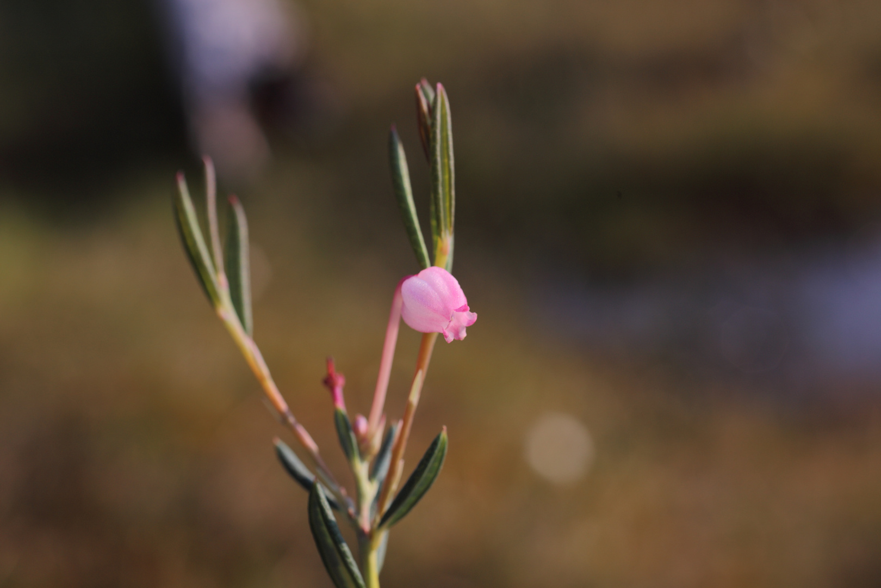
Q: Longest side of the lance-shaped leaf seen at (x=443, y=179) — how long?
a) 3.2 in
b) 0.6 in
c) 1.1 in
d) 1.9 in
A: b
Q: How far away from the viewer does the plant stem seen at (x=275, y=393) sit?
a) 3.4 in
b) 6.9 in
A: a
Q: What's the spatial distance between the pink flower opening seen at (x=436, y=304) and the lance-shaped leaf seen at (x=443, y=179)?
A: 0.5 in
